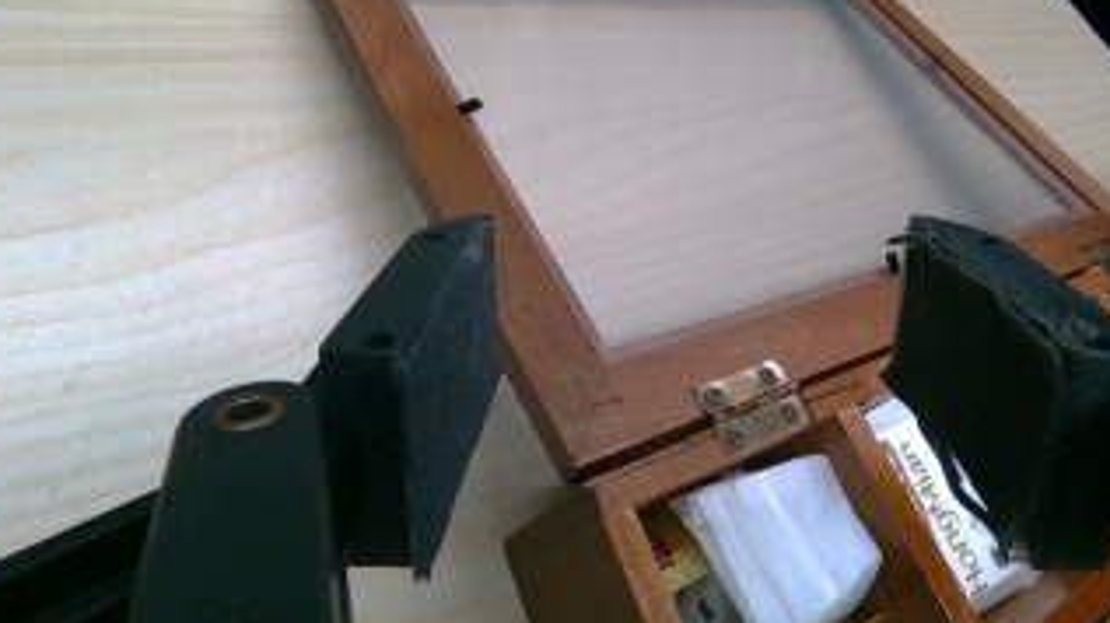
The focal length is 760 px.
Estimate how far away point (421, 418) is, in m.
0.07
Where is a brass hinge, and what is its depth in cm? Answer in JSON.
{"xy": [754, 404], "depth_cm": 15.9}
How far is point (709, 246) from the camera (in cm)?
24.9
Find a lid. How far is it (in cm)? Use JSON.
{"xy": [681, 99], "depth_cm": 28.3}
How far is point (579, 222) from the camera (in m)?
0.23
